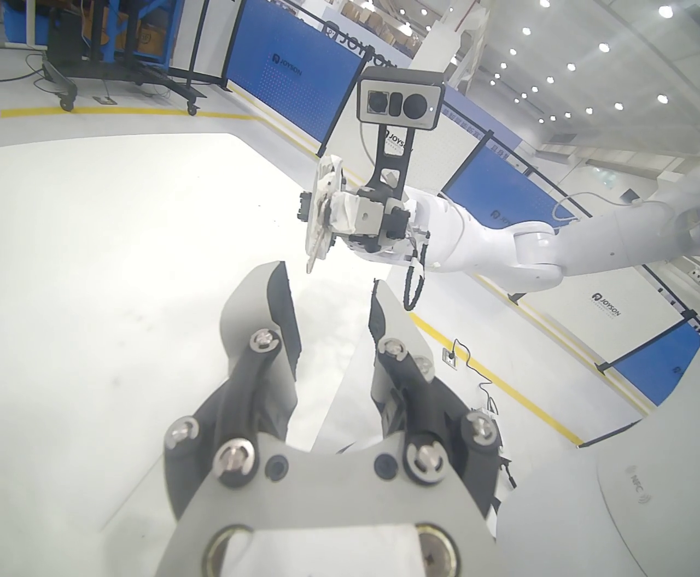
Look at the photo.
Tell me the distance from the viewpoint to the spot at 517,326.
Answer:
2.67 meters
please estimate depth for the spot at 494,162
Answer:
2.61 meters
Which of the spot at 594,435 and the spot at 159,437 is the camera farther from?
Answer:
the spot at 594,435
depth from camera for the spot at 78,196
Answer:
0.34 meters
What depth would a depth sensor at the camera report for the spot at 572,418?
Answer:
1.97 meters
